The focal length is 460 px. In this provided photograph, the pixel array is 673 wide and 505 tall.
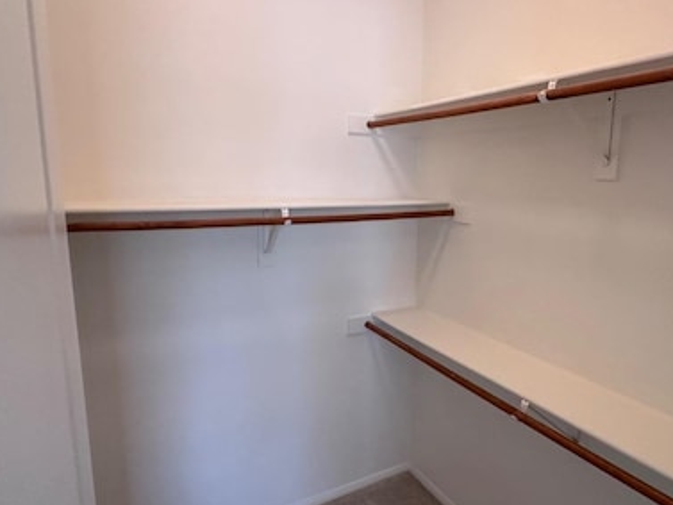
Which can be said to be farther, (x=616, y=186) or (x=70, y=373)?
(x=616, y=186)

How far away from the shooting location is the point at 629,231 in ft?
3.86

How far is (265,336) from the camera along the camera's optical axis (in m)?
1.86

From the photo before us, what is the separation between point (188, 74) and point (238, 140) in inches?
10.5

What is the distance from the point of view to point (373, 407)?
214cm

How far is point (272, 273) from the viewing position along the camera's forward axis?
183cm

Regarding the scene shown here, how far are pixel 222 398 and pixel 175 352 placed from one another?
268 mm

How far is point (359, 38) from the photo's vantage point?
1847 mm

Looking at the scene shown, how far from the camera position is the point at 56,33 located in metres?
1.45

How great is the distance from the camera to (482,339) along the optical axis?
1.68 m

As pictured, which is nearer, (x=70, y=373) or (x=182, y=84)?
(x=70, y=373)

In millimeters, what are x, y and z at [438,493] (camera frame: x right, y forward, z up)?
(484, 2069, -1118)

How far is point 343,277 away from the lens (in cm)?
196

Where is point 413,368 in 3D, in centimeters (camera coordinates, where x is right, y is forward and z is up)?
(39, 219, -57)

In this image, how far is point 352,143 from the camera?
75.0 inches

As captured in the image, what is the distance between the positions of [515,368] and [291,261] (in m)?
0.93

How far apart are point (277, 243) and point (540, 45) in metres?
1.16

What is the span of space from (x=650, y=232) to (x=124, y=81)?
1.64 meters

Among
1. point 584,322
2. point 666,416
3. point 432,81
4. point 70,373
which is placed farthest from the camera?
point 432,81

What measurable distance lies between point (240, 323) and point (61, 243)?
0.96 metres

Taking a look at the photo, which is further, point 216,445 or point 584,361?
point 216,445

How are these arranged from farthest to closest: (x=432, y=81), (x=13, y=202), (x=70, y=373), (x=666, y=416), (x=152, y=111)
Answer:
(x=432, y=81) → (x=152, y=111) → (x=666, y=416) → (x=70, y=373) → (x=13, y=202)

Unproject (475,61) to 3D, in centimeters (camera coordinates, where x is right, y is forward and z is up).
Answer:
(54, 169, 72)
